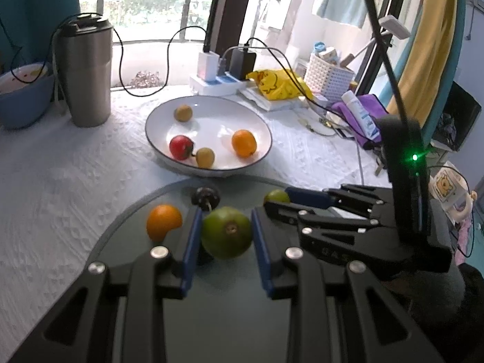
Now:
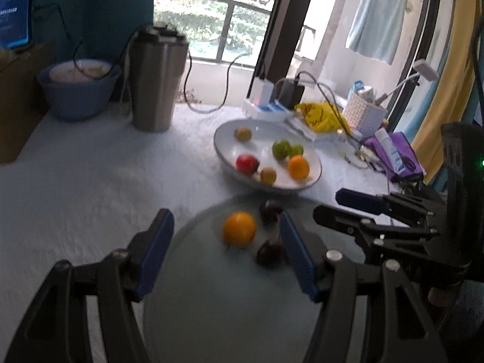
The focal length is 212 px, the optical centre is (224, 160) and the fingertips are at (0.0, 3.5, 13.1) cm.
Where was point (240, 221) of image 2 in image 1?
[163, 215]
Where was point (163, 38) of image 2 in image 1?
[83, 29]
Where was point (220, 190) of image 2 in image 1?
[154, 179]
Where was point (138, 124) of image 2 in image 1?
[76, 120]
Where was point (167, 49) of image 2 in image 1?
[90, 38]
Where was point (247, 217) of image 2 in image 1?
[170, 209]
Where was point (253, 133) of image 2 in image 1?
[193, 111]
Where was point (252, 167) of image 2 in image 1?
[186, 151]
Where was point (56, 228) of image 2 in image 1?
[5, 239]
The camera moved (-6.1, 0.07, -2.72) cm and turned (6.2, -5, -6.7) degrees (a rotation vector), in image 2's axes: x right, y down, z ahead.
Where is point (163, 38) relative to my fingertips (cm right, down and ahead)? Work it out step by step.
In image 1: (83, 29)
Lens distortion: too large to triangulate
Estimated depth ~ 24.9 cm
Right of the camera ~ -8.5 cm
Down from the camera ~ -16.8 cm
From the fingertips = (right, down, depth) - fingertips = (-8.5, -16.8, 24.9) - (0.0, 3.5, 13.1) = (-8.5, -20.3, 11.8) cm
If I closed now, would that point be between the fingertips? no
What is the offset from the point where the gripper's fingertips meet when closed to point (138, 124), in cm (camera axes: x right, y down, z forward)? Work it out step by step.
In image 1: (76, 120)
Lens distortion: too large to triangulate
Estimated depth ~ 32.2 cm
Right of the camera ~ -14.0 cm
Down from the camera ~ -5.9 cm
From the fingertips = (right, down, depth) - fingertips = (-14.0, -5.9, 32.2) - (0.0, 3.5, 13.1) = (-14.0, -9.4, 19.1) cm
If I closed now, would that point be between the fingertips? no
